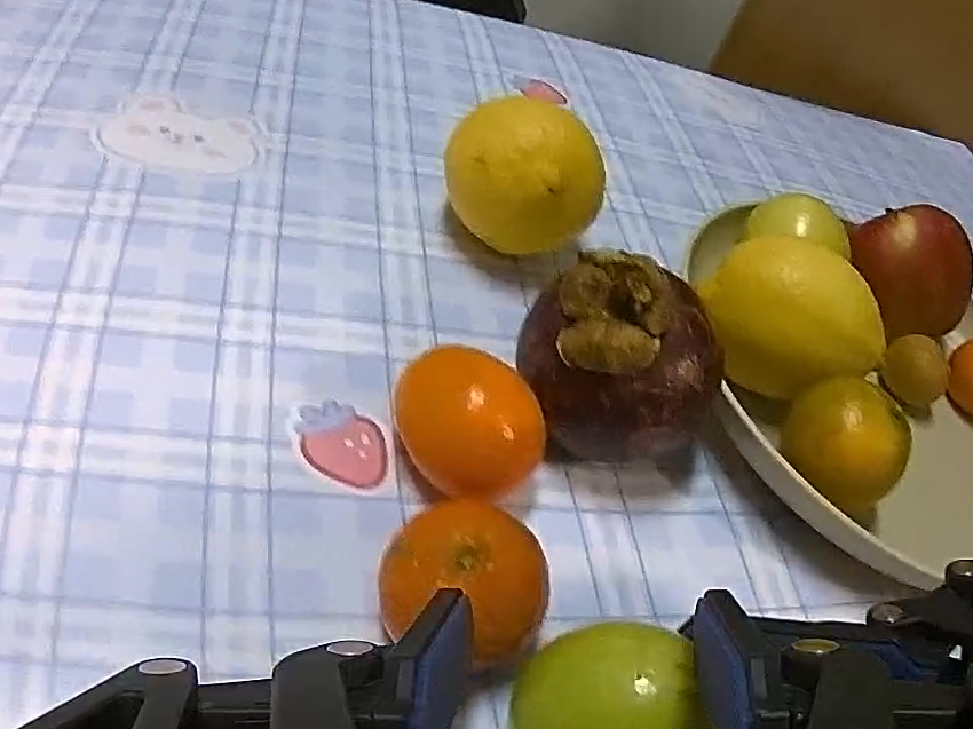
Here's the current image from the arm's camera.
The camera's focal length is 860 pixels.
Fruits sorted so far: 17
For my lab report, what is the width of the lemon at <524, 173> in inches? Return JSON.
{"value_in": 2.1}
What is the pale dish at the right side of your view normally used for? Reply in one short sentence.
It is normally used for holding or serving food.
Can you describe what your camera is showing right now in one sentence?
My gripper is over a blue-and-white checked tablecloth with yellow, orange, dark purple and green fruits on it, beside a pale dish holding more fruit.
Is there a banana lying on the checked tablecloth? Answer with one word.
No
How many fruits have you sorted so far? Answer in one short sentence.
I have sorted 17 fruits so far.
